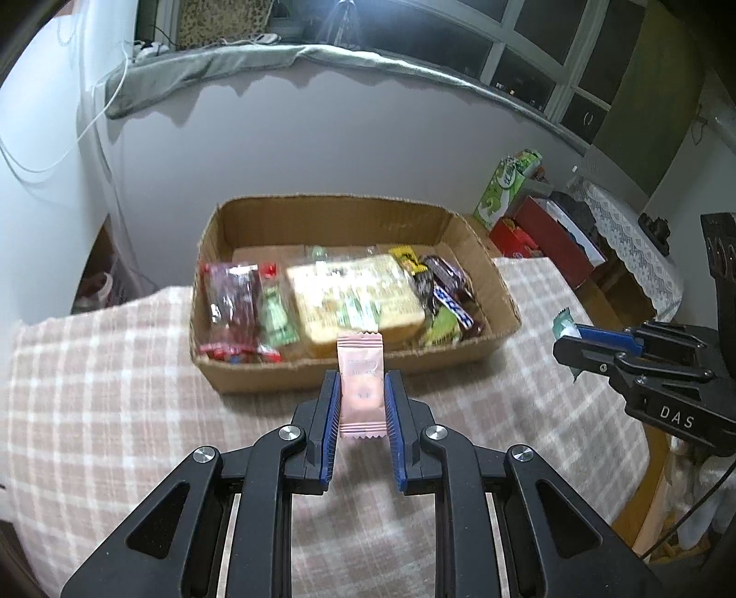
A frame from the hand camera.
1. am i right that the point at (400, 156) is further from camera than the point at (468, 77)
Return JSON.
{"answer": false}
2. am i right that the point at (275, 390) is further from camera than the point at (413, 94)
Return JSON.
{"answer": false}
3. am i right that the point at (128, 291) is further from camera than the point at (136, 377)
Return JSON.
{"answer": true}
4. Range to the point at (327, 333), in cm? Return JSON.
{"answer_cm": 20.5}
